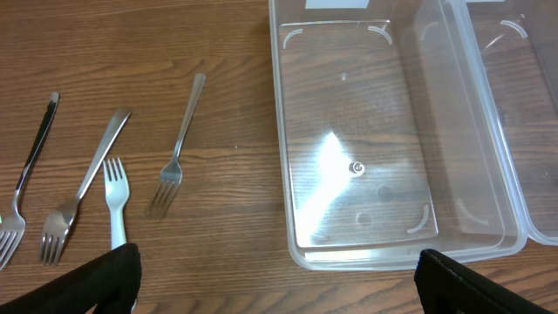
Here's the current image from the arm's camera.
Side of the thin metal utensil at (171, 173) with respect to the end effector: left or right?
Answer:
left
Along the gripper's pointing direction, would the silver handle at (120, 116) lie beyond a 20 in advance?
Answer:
no
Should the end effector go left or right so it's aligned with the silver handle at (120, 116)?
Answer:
left
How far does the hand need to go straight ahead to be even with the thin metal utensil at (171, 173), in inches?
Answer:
8.2
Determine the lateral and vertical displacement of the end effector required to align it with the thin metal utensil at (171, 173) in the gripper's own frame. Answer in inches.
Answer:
4.8 to the left, then 3.3 down
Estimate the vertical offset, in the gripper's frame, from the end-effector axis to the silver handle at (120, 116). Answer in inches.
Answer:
1.2 down
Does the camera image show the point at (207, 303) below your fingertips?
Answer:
yes
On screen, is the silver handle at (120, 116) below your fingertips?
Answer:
no
